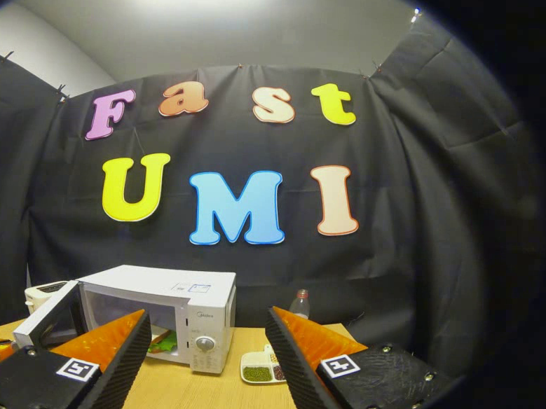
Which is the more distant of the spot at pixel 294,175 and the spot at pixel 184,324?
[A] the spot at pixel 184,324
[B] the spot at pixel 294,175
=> B
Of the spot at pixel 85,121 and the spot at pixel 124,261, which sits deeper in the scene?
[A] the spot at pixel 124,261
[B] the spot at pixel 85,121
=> B
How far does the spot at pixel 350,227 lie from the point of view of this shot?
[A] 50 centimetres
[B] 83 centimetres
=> B
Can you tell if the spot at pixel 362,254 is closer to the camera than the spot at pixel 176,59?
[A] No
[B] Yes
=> B
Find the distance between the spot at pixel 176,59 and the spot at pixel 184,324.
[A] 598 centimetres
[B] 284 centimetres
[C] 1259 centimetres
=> B
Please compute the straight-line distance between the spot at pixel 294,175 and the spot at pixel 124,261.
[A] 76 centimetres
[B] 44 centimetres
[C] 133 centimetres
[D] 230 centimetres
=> A
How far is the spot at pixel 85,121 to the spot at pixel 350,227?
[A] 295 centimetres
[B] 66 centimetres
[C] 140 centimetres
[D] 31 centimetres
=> C
